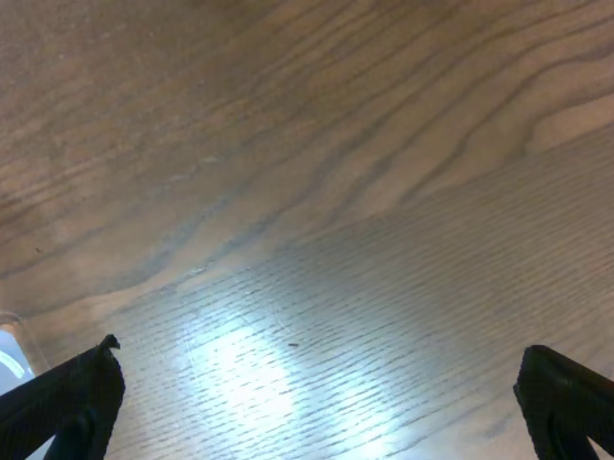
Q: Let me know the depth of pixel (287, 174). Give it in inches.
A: 9.3 in
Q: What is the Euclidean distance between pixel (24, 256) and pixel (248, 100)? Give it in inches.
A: 6.3 in
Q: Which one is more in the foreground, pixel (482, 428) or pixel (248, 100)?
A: pixel (248, 100)
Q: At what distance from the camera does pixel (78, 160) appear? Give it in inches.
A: 9.1 in
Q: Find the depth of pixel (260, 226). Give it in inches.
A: 9.6 in
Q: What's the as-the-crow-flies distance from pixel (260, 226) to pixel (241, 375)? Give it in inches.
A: 3.9 in
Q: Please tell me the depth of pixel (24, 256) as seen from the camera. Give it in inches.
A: 9.6 in
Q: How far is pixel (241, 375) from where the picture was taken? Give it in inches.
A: 10.5 in
